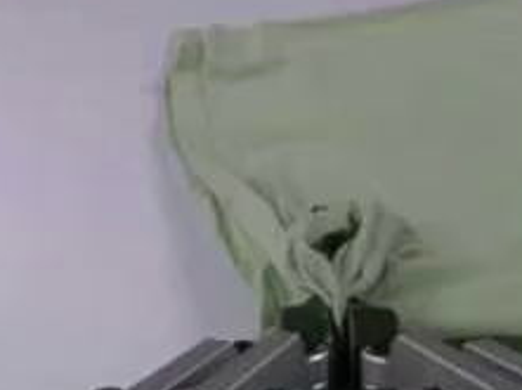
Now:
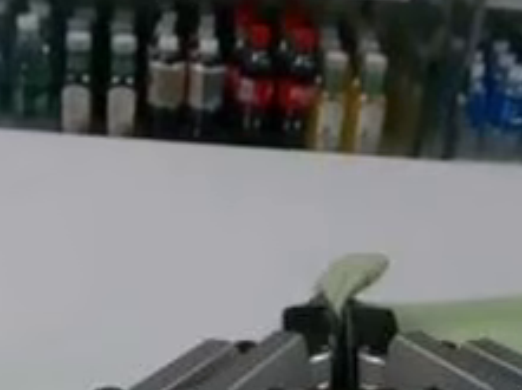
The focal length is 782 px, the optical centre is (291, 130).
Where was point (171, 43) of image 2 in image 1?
out of view
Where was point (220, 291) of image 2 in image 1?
[201, 19]
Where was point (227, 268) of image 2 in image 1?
[207, 7]
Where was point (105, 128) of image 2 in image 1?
hidden
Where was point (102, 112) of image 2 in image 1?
hidden
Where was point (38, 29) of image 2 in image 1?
out of view
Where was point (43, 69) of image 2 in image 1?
out of view
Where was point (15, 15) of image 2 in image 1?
out of view
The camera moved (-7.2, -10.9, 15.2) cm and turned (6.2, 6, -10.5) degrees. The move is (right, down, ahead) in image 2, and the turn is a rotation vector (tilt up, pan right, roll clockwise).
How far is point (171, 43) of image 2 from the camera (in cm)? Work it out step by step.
Same point in image 1: out of view, so can't triangulate
Depth by eye ~ 130.3 cm
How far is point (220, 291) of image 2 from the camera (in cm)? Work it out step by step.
Same point in image 1: (201, 19)
Lens distortion: small
With the camera's turn undone = (201, 19) rotated by (-6.2, -6, 10.5) degrees = (133, 81)
Shift in y = 81 - 291 = -210 px
Pixels from centre = 81 - 130 = -49 px
Depth = (focal length * move down - pixels from centre * move ahead) / shift = (782 * (-10.9) - (-49) * 15.2) / (-210) = (-8523.8 - (-744.8)) / (-210) = -7779 / (-210) = 37.0 cm
